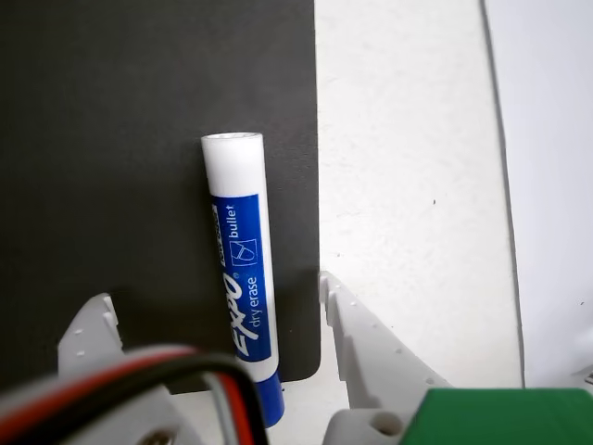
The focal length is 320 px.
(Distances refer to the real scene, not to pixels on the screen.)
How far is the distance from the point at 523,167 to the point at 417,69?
0.064 meters

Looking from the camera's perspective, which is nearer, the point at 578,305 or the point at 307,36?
the point at 307,36

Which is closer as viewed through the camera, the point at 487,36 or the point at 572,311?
the point at 487,36

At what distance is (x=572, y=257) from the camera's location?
15.2 centimetres

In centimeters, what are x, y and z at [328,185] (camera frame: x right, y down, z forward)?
(1.3, -1.6, 12.4)

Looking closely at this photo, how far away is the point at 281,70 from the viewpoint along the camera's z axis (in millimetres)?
108

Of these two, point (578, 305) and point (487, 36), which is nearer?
point (487, 36)

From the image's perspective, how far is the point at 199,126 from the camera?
11.0cm

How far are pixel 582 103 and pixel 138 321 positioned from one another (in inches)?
7.89

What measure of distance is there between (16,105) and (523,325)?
0.748ft

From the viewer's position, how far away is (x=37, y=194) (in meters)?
0.108

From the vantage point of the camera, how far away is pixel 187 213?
0.118 meters

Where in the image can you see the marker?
(242,277)

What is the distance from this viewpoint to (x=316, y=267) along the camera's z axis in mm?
134

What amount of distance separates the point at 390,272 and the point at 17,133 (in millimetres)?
144

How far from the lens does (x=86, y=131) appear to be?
105 mm

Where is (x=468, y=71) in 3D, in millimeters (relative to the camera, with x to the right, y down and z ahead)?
(64, -57, 119)

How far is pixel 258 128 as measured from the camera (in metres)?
0.112
